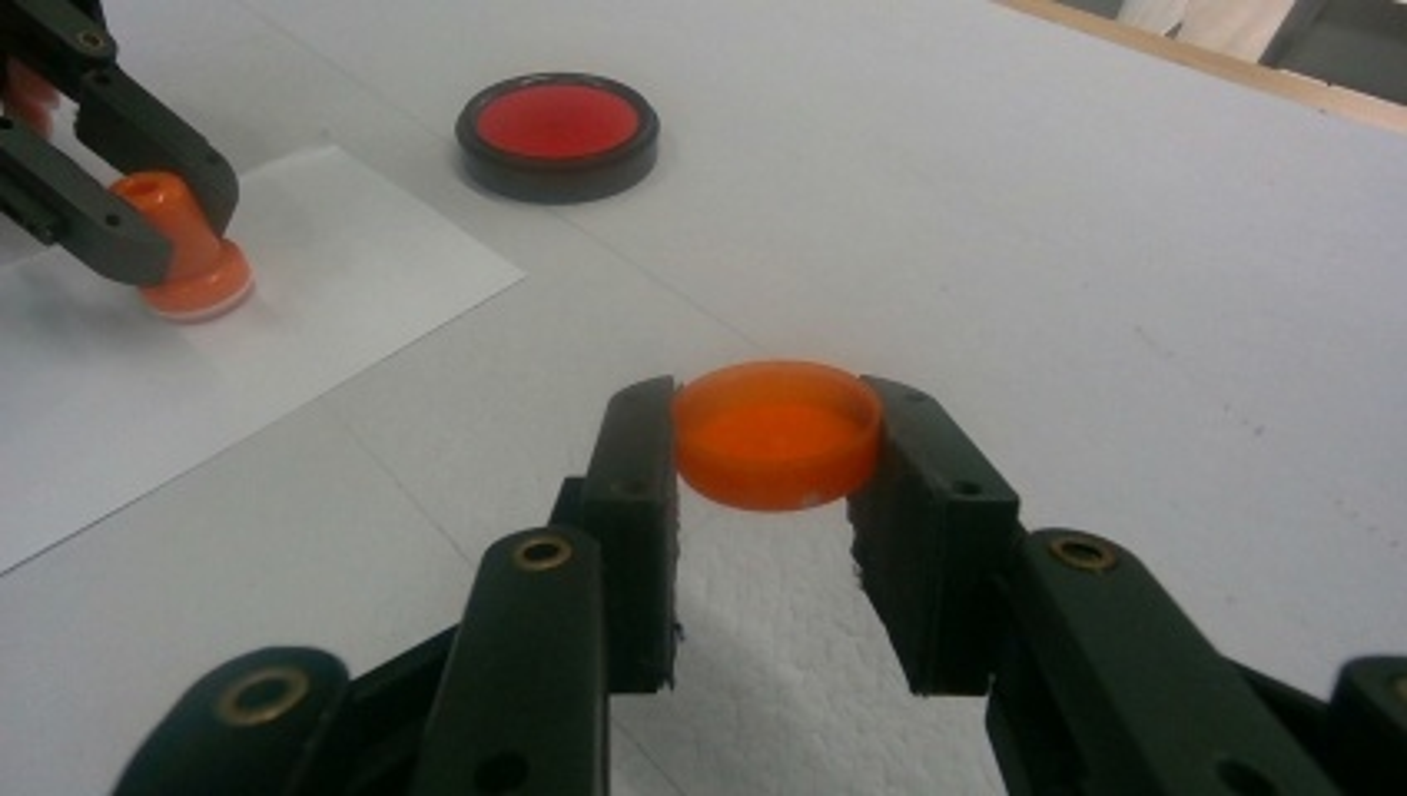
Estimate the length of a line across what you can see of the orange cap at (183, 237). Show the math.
Real span ~ 3.6 cm
Opposite edges: (168, 175), (204, 316)
Span in the image = sqrt((204 - 168)**2 + (316 - 175)**2) = 146 px
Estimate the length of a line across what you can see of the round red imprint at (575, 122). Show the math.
Real span ~ 5.3 cm
Opposite edges: (479, 122), (635, 122)
Span in the image = 635 - 479 = 156 px
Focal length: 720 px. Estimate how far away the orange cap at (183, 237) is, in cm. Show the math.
Depth = focal length * real span / span in the image = 720 * 3.6 / 146 = 17.8 cm
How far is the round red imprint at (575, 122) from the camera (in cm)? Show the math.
Depth = focal length * real span / span in the image = 720 * 5.3 / 156 = 24.5 cm
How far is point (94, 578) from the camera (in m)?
0.141
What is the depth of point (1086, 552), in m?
0.068
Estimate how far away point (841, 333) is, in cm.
20.0
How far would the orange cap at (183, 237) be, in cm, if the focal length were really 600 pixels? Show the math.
Depth = focal length * real span / span in the image = 600 * 3.6 / 146 = 14.8 cm
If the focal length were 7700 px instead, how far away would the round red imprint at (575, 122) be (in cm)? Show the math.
Depth = focal length * real span / span in the image = 7700 * 5.3 / 156 = 261.6 cm
